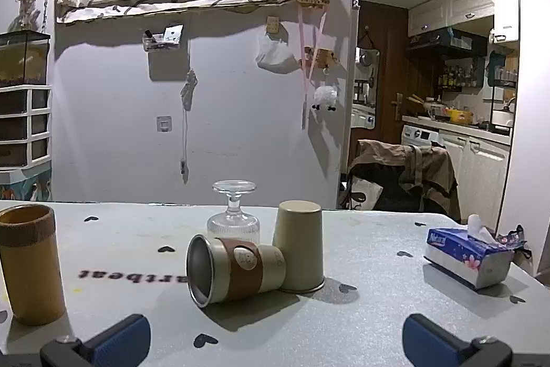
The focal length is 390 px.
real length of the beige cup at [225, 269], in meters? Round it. 0.12 meters
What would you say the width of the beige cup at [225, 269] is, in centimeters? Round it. 7 centimeters
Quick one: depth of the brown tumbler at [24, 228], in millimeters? 325 millimeters
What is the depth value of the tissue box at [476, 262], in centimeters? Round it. 49 centimeters
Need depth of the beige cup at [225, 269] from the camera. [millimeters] 413 millimeters
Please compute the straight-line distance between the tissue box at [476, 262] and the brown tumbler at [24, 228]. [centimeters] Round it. 55 centimeters
